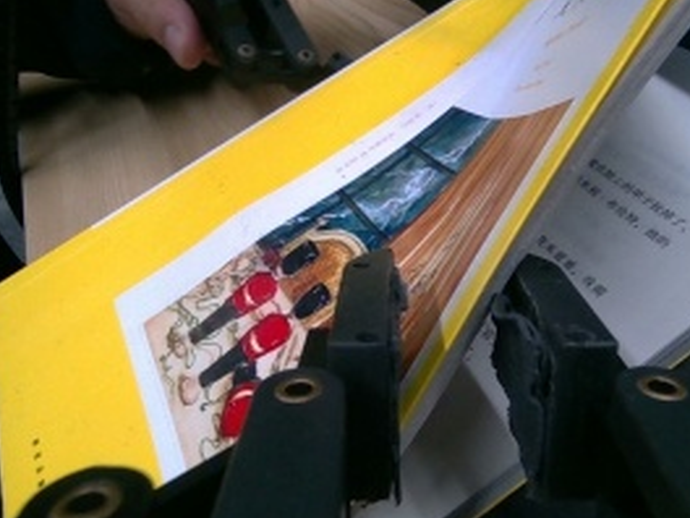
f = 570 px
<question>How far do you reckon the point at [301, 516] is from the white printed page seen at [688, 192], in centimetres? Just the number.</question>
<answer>13.5</answer>
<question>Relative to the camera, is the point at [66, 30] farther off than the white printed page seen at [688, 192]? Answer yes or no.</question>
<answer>yes</answer>
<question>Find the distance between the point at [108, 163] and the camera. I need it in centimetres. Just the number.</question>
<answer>31.5</answer>
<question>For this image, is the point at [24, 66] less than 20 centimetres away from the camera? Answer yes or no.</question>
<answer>no</answer>
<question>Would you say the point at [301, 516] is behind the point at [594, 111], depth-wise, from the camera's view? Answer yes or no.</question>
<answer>no</answer>
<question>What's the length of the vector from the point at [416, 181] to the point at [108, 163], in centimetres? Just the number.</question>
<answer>21.3</answer>
